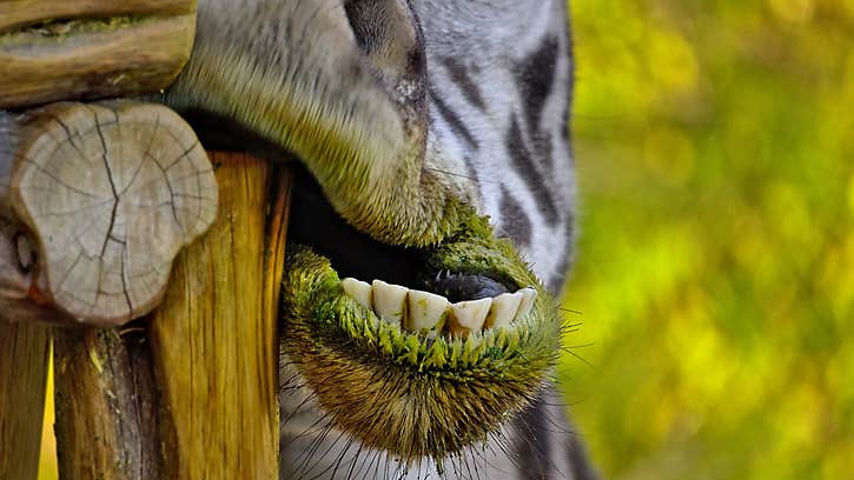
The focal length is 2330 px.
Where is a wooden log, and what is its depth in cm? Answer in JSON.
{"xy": [181, 447], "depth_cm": 93.7}
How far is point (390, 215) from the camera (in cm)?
94.2
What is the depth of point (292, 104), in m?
0.89
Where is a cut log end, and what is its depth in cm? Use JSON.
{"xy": [110, 205], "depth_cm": 87.5}
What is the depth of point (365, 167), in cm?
91.8
